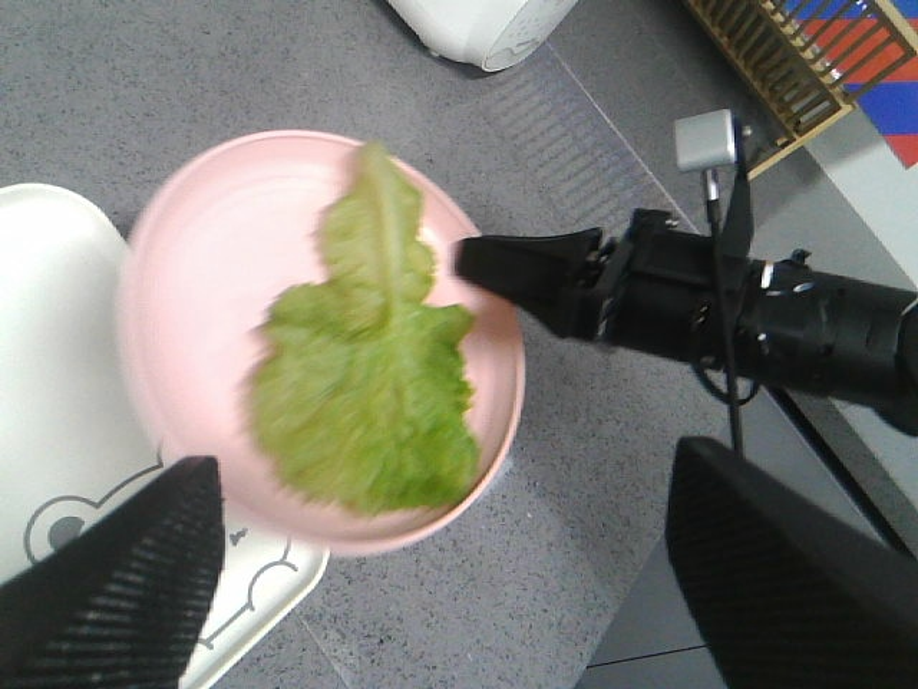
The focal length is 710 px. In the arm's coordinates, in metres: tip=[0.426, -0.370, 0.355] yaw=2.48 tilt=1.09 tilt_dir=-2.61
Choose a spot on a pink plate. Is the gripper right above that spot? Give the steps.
Pink plate: at (221, 240)
Going straight down, the gripper lands at: (60, 678)
Offset right in the image ≈ -0.003 m
Offset up in the image ≈ 0.162 m
Image right, in the arm's axes = (cos(yaw), sin(yaw)) = (cos(2.48), sin(2.48)) = (-0.789, 0.614)
Image up, in the arm's axes = (-sin(yaw), cos(yaw)) = (-0.614, -0.789)
Move = offset right · image right + offset up · image up = -0.003 · (-0.789, 0.614) + 0.162 · (-0.614, -0.789) = (-0.097, -0.130) m
Goal = tip + move = (0.426, -0.370) + (-0.097, -0.130) = (0.329, -0.500) m
Distance to move = √((-0.097)² + (-0.130)²) = 0.162 m
Lined up (within 0.02 m)? 0.162 ≥ 0.02, so no
